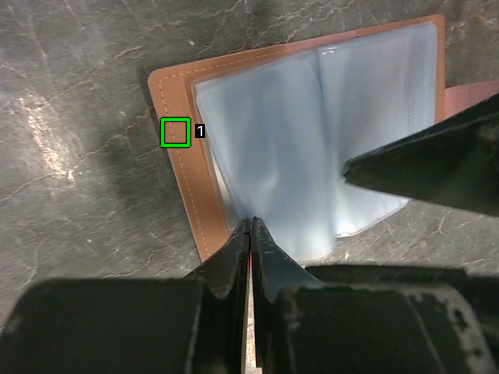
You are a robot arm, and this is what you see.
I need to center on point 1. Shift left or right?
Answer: left
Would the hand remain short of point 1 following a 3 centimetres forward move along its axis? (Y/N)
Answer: N
